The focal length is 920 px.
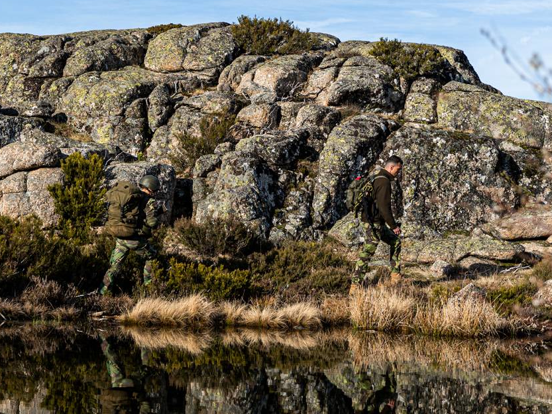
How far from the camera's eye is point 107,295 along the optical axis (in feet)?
54.7

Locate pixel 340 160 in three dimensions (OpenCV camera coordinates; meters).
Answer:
(1.62, -1.17, 24.03)

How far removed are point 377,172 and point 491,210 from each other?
24.2 ft

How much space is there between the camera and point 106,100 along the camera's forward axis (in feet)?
96.3

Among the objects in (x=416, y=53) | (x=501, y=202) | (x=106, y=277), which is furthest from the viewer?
(x=416, y=53)

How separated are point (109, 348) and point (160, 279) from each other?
16.3ft

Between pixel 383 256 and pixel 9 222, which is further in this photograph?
pixel 383 256

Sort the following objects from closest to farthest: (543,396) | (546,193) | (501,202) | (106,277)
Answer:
(501,202), (543,396), (106,277), (546,193)

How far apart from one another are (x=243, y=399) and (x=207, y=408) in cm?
63

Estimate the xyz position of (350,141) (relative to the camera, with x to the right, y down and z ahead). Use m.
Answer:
(1.90, -1.69, 24.48)

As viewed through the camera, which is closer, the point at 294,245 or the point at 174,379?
the point at 174,379

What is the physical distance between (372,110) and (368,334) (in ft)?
43.3

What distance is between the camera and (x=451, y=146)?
25013mm

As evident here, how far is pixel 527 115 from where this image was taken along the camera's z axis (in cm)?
2728

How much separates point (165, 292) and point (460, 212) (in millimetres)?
9833

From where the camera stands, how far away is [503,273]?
20.8m

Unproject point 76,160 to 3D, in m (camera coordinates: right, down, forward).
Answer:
(-4.82, -1.14, 21.98)

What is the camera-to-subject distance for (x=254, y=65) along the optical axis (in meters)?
31.3

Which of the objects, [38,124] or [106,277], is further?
[38,124]

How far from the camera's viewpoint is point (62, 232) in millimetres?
19706

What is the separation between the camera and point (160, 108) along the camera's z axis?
28573 millimetres

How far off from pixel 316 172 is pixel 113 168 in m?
5.24

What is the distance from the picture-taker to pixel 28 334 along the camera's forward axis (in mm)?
13464
